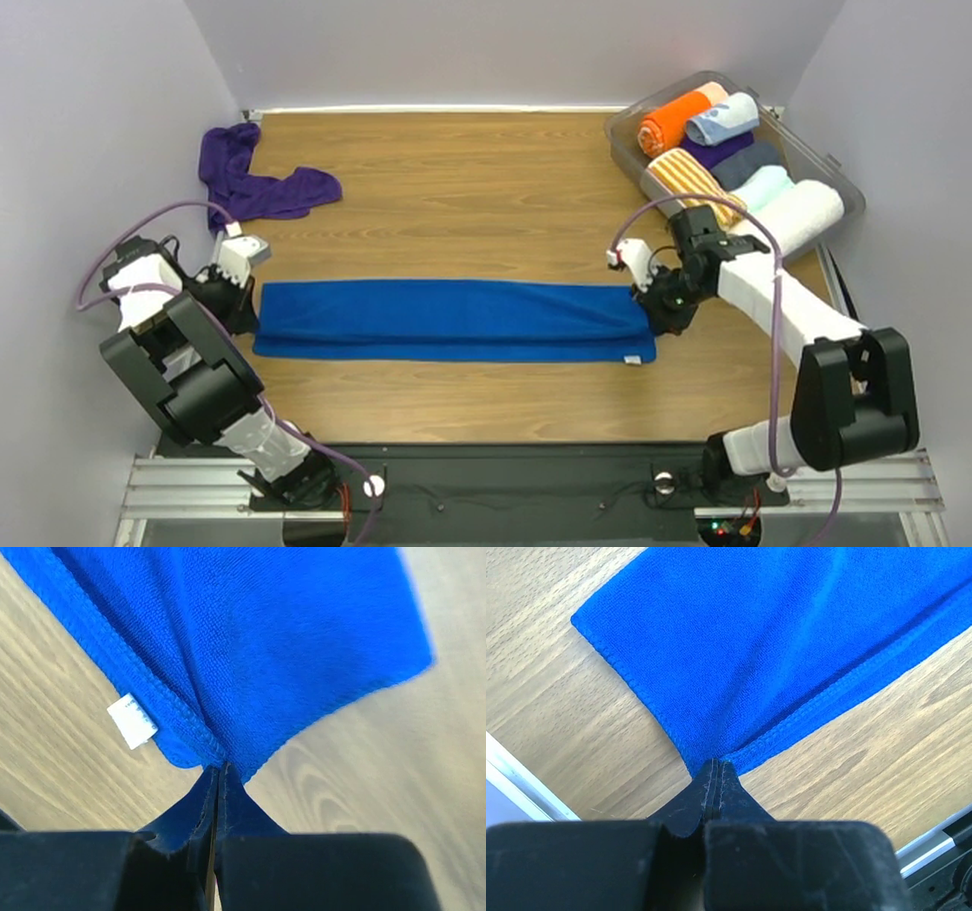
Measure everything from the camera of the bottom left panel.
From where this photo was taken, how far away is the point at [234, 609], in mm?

154 millimeters

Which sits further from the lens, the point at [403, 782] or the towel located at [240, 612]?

the point at [403, 782]

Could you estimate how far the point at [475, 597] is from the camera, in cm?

14.8 centimeters

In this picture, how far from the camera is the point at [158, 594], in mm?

151 millimeters

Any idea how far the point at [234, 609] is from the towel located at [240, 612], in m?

0.003 meters

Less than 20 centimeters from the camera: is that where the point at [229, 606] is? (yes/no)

yes

